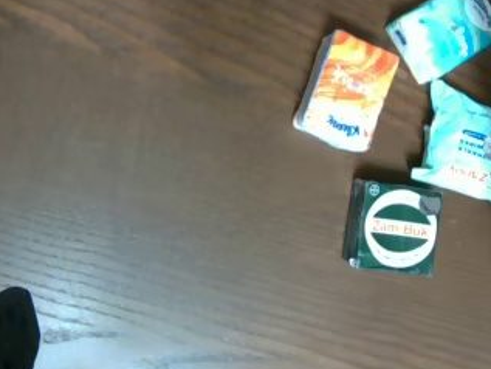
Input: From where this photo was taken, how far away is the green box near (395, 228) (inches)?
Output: 14.1 inches.
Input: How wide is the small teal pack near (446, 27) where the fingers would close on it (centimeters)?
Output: 5.2 centimeters.
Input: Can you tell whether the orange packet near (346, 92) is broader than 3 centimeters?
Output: Yes.
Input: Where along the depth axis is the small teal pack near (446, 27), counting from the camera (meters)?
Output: 0.368 meters.
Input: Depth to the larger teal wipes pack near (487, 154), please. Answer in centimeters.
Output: 36.8 centimeters.
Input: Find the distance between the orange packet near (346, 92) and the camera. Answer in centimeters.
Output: 35.0 centimeters.
